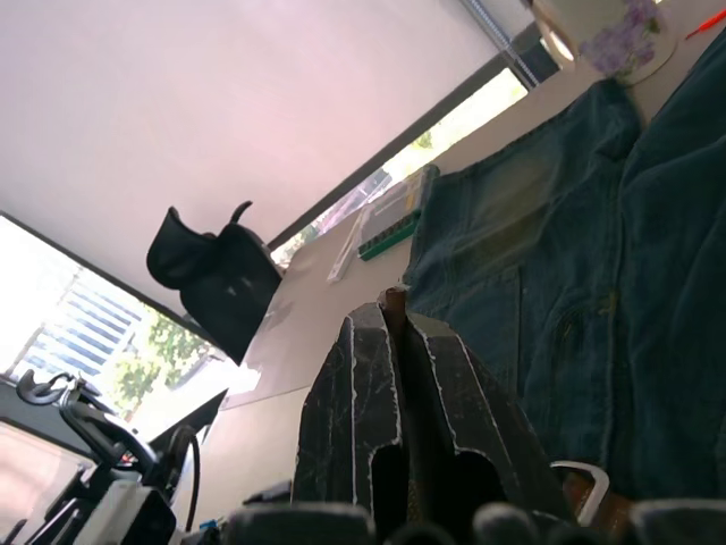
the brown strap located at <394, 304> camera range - 3.6 inches
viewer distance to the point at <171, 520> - 10.3 inches
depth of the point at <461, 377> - 2.7 inches
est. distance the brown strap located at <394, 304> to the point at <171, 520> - 10.0 inches
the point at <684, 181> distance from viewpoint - 11.4 inches
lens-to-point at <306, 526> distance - 1.8 inches
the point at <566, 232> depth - 14.3 inches
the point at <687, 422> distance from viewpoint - 8.5 inches
